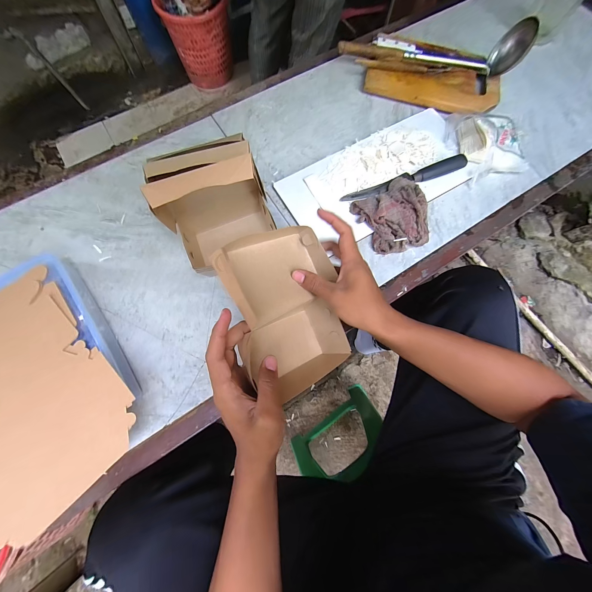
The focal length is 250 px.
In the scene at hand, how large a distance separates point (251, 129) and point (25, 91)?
1486 millimetres

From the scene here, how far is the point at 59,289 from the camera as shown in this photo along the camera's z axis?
380mm

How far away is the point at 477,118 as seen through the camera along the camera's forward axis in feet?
1.635

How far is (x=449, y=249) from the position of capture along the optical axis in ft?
1.546

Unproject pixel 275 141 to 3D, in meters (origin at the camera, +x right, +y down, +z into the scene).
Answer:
(-0.043, -0.321, 0.522)

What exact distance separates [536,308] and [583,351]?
25.2 centimetres

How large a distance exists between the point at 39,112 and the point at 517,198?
196.6cm

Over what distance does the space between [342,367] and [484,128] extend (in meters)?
0.818

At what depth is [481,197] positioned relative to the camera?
19.74 inches

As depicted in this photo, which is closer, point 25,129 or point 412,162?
point 412,162

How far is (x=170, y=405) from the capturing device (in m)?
0.393

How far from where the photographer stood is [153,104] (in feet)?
4.318

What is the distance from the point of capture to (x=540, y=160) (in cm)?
52.4

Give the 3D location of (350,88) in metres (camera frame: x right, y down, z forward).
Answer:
(0.122, -0.465, 0.561)

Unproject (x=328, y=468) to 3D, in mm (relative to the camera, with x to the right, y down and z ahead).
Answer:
(120, 637, 930)

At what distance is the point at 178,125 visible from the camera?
52.6cm

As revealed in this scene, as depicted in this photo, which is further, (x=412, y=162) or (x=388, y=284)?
(x=412, y=162)

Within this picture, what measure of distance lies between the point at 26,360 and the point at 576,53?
1266 mm

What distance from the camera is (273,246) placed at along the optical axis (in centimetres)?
32.7

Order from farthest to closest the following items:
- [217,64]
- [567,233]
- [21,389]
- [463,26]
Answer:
[217,64], [567,233], [463,26], [21,389]

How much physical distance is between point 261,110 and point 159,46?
4.333 ft

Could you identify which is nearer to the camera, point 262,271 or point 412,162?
point 262,271

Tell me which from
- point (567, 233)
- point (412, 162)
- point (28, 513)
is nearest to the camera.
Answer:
point (28, 513)
